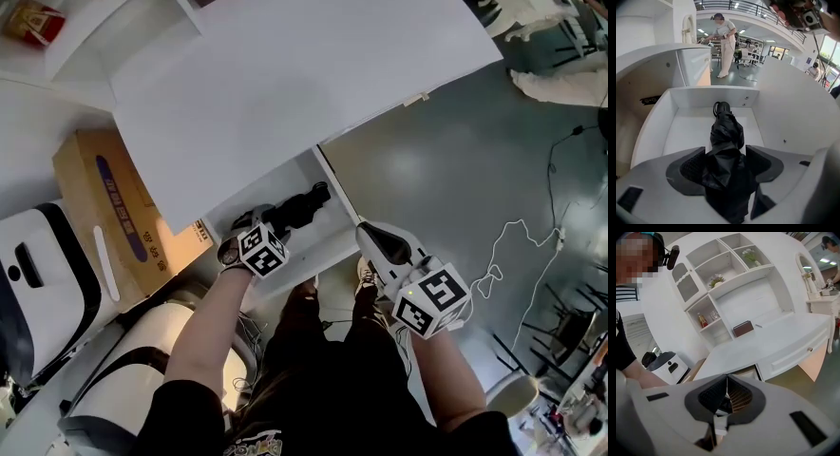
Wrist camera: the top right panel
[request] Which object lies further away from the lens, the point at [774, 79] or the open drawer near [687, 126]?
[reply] open drawer near [687, 126]
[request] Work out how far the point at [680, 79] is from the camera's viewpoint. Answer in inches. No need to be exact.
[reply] 6
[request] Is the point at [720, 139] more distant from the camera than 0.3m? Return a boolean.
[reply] false
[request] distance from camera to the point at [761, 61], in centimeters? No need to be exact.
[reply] 352
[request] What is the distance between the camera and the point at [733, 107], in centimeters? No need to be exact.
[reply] 24
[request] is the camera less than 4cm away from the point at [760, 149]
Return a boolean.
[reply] false
